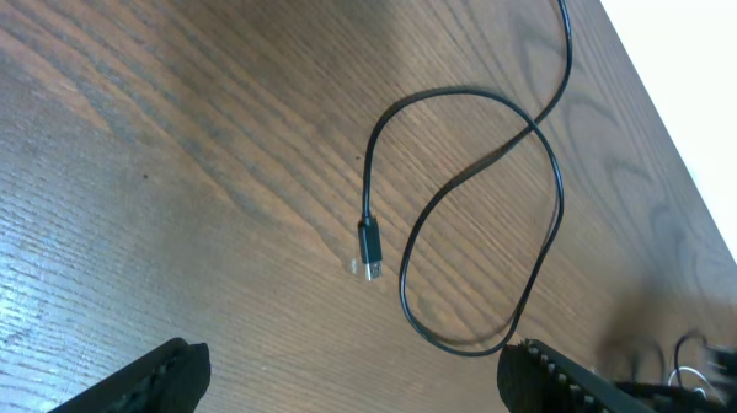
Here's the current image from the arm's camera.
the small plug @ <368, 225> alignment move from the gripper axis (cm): right 0.9; down 5.6
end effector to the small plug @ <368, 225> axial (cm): 18.5
